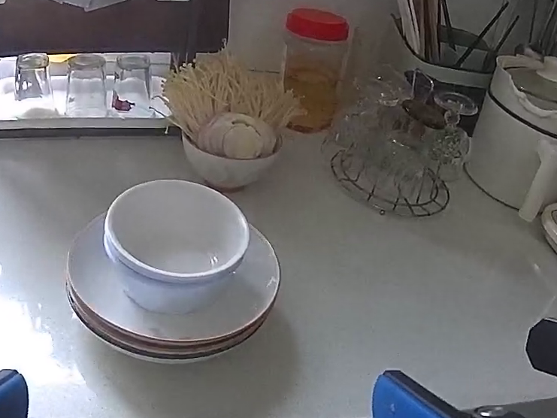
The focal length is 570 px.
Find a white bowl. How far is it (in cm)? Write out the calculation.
Pixel: (222, 172)
Edge pixels: (188, 161), (270, 166)
Span in pixels = √((270 - 188)² + (166 - 161)²) = 82 px
Physical span ≈ 9.3 cm
Depth = focal length × physical span / span in pixels = 570 × 9.3 / 82 = 64.6 cm
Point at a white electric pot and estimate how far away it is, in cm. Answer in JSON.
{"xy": [531, 138], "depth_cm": 65.6}
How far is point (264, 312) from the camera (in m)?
0.455
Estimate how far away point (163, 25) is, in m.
0.685
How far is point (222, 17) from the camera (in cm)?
74.3
